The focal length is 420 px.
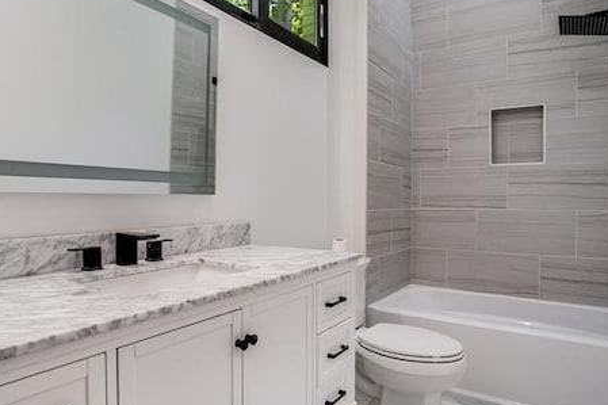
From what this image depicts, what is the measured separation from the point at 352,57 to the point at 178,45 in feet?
4.06

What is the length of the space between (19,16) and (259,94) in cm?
103

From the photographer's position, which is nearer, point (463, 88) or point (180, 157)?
point (180, 157)

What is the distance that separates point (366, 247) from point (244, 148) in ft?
3.30

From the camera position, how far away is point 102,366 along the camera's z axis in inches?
30.7

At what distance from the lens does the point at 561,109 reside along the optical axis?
261 cm

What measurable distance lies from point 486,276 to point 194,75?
92.0 inches

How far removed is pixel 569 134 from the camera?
102 inches

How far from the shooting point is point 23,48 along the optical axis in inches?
44.7

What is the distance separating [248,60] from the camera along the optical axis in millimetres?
1936

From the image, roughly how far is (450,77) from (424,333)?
187cm

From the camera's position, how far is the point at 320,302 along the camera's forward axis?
4.56ft

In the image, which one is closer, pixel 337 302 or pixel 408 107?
pixel 337 302

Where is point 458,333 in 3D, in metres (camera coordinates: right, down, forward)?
(0.85, 0.71, 2.29)

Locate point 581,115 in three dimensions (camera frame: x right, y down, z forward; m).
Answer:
(1.76, -0.55, 2.55)

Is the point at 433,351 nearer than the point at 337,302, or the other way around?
the point at 337,302

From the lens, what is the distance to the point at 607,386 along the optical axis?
1.94 metres

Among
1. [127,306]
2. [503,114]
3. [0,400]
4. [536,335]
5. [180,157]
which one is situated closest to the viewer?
[0,400]

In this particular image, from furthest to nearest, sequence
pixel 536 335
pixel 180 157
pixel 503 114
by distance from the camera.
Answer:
pixel 503 114
pixel 536 335
pixel 180 157

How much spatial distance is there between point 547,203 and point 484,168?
458 mm

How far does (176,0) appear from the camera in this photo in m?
1.55

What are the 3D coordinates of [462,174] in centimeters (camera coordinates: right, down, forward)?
(114, -21, 295)

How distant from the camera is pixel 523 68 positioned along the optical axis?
2.71 metres
